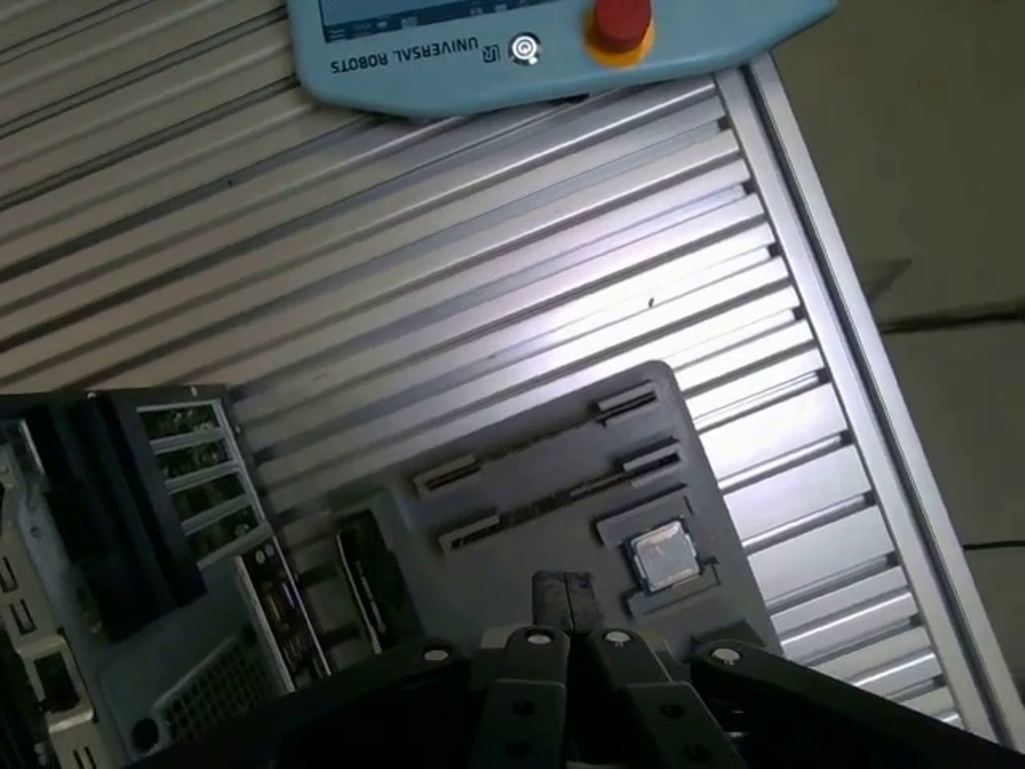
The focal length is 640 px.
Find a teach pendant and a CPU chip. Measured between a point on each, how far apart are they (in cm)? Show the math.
Teach pendant: at (545, 40), depth ≈ 32.5 cm
CPU chip: at (660, 553), depth ≈ 35.6 cm
Gap in the image plane ≈ 28.0 cm
Depth gap = 35.6 - 32.5 = 3.1 cm
Straight-line distance = √(gap in the image plane² + depth gap²) = √(28.0² + 3.1²) = 28.2 cm
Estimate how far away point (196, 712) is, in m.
0.256
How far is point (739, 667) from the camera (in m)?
0.101
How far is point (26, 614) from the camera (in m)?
0.208
